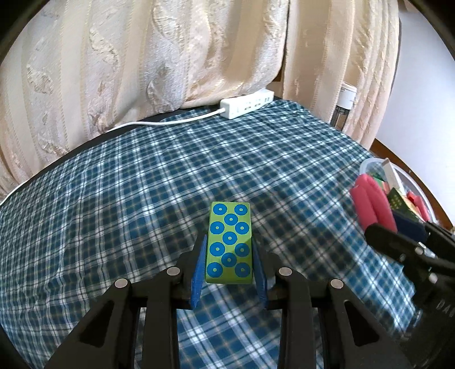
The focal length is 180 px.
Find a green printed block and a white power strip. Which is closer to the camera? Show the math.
Green printed block: pixel (229, 258), depth: about 10.8 cm
White power strip: pixel (236, 106), depth: about 36.5 cm
Comparison: 10.8 < 36.5
Answer: green printed block
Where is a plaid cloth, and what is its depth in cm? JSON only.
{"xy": [122, 208], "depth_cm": 20.5}
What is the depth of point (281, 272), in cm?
7.8
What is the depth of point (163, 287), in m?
0.07
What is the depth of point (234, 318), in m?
0.13
